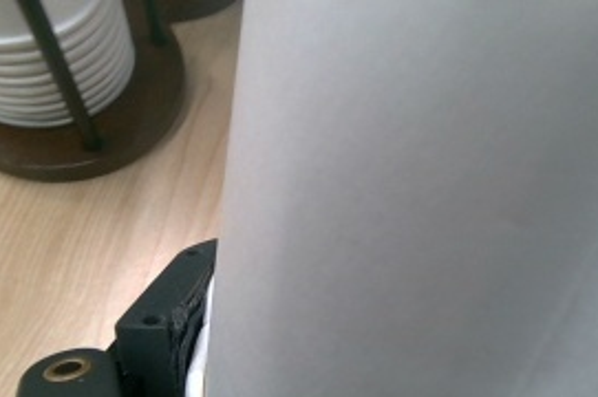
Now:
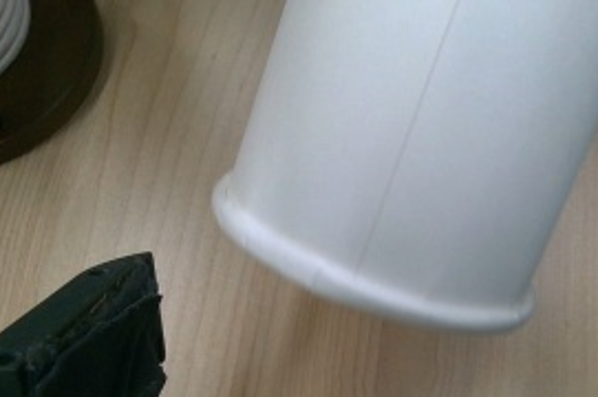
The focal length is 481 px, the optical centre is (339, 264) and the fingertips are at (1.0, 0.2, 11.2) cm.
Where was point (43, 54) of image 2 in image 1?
[140, 95]
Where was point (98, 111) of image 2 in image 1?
[174, 143]
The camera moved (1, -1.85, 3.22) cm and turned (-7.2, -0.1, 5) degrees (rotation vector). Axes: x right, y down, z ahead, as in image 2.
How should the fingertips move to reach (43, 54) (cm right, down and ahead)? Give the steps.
In image 1: (140, 95)
Lens distortion: small
Corrected for the turn = (140, 95) rotated by (7.2, 0.1, -5) degrees = (113, 43)
Parallax in x = 113 - 43 = 70 px
Pixels from centre = 113 - 339 = -226 px
Depth = (focal length * move right - pixels from centre * move ahead) / parallax = (481 * 1 - (-226) * 3.22) / 70 = (481 - (-727.72)) / 70 = 1208.72 / 70 = 17.3 cm
Right of the camera ~ -10.8 cm
Down from the camera ~ -7.7 cm
Offset = (right, down, depth) - fingertips = (-10.8, -7.7, 17.3) - (1.0, 0.2, 11.2) = (-11.8, -7.9, 6.1) cm
Is that point where the fingertips would close? no
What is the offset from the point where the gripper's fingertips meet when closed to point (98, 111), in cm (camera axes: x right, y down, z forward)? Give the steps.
In image 1: (174, 143)
Lens distortion: small
Corrected for the turn = (174, 143) rotated by (7.2, 0.1, -5) degrees = (156, 92)
Parallax in x = 156 - 98 = 58 px
Pixels from centre = 156 - 339 = -183 px
Depth = (focal length * move right - pixels from centre * move ahead) / parallax = (481 * 1 - (-183) * 3.22) / 58 = (481 - (-589.26)) / 58 = 1070.26 / 58 = 18.5 cm
Right of the camera = (x - centre x) * depth / focal length = (98 - 339) * 18.5 / 481 = -9.3 cm
Down from the camera = (y - centre y) * depth / focal length = (111 - 264) * 18.5 / 481 = -5.9 cm
Offset = (right, down, depth) - fingertips = (-9.3, -5.9, 18.5) - (1.0, 0.2, 11.2) = (-10.3, -6.1, 7.3) cm
Is that point where the fingertips would close? no
